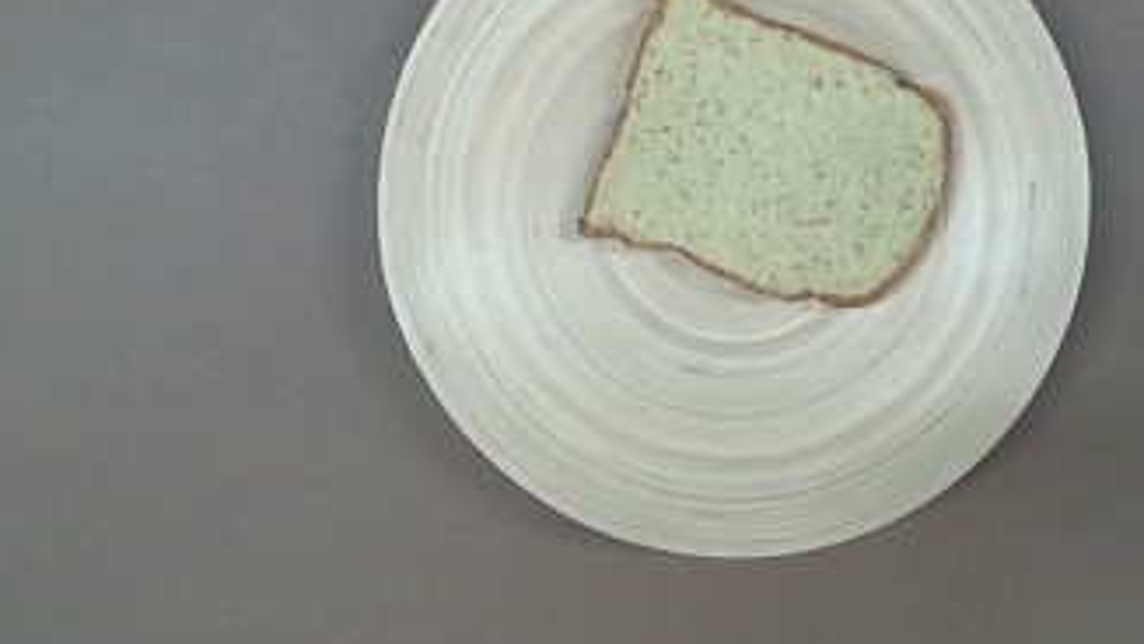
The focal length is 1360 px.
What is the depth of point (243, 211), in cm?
61.7
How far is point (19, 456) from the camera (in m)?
0.624
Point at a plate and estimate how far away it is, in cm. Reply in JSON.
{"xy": [627, 414], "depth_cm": 60.2}
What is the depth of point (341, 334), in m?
0.621
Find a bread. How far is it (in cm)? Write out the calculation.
Pixel: (767, 145)
Edge pixels: (625, 105), (940, 212)
Apparent size = sqrt((940 - 625)**2 + (212 - 105)**2) = 333 px
True size ~ 14.2 cm
Distance from the camera = focal length * true size / apparent size = 1360 * 14.2 / 333 = 58.0 cm
